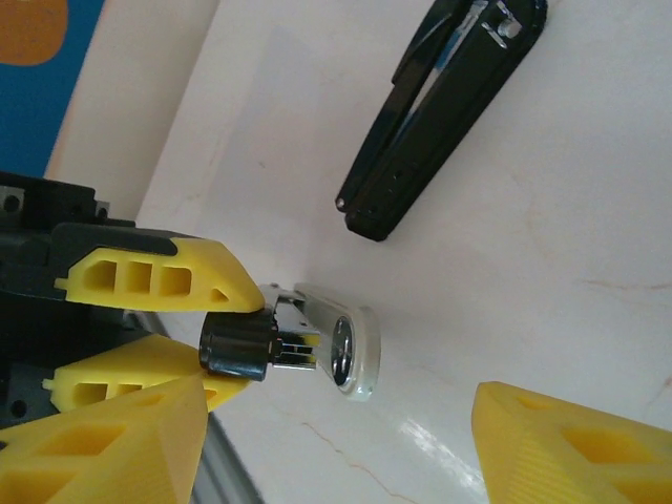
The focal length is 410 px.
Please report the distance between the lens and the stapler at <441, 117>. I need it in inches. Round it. Along the camera's viewing axis, the stapler at <441, 117> is 9 in out.
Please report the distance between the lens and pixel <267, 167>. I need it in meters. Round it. The z-distance from the camera to pixel <267, 167> is 0.39 m.
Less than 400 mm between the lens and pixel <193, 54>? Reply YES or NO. NO
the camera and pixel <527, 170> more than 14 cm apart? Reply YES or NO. YES
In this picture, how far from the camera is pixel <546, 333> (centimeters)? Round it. From the lens, pixel <546, 333> is about 18 cm away.
